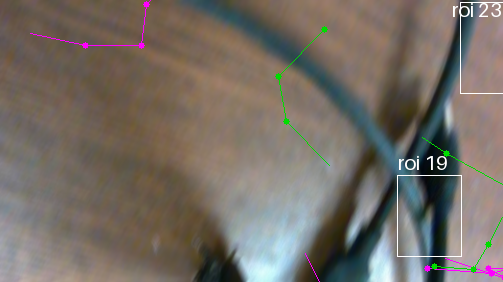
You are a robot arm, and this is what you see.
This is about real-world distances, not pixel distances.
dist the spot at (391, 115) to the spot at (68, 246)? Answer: Best guess: 9.7 cm.
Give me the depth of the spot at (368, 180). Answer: Roughly 10.3 cm.
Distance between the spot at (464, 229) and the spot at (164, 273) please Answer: Best guess: 9.8 cm.
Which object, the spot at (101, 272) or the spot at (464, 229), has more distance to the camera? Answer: The spot at (464, 229) is more distant.
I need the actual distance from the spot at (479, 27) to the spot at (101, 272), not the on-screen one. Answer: Somewhere around 12.7 cm.
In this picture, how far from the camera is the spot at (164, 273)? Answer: The depth is 9.3 cm.
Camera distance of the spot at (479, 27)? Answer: That's 10.2 cm.
